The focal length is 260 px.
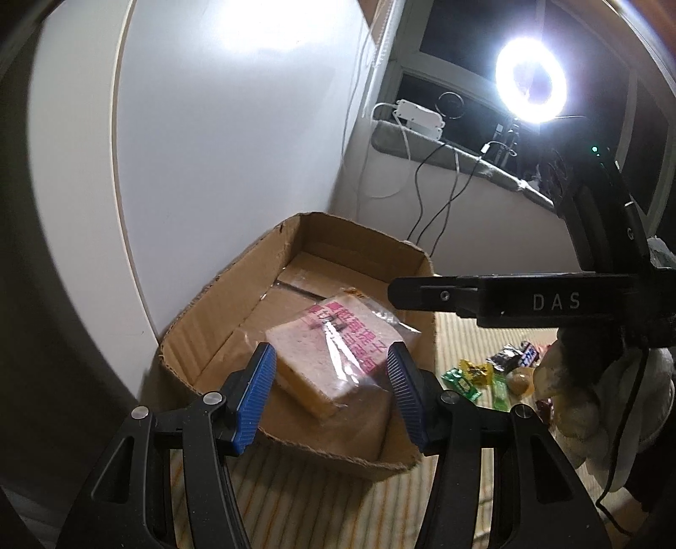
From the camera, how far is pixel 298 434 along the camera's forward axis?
0.16 metres

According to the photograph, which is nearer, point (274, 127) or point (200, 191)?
point (200, 191)

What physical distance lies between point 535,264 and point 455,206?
0.34 metres

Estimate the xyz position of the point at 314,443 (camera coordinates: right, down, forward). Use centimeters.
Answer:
(-1.3, 11.5, 15.8)

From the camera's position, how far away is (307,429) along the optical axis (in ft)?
0.54

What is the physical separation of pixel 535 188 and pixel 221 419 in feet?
4.82

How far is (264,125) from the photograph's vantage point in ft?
0.59

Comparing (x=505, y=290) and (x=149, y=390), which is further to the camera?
(x=149, y=390)

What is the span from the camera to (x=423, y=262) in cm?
30.5

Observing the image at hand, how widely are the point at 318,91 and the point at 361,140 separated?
0.35 metres

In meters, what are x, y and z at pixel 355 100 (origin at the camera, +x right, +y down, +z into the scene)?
(0.046, -0.388, 0.464)

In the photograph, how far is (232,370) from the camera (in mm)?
190

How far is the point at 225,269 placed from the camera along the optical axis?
20.6cm

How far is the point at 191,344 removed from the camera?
16.1 centimetres

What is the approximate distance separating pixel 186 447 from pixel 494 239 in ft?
2.54

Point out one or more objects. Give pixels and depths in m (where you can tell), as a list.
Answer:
- ring light (531, 81)
- open cardboard box (359, 241): 0.327 m
- white panel (233, 147): 0.153 m

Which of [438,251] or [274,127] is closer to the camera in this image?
[274,127]

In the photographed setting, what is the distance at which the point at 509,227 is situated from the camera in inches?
23.51
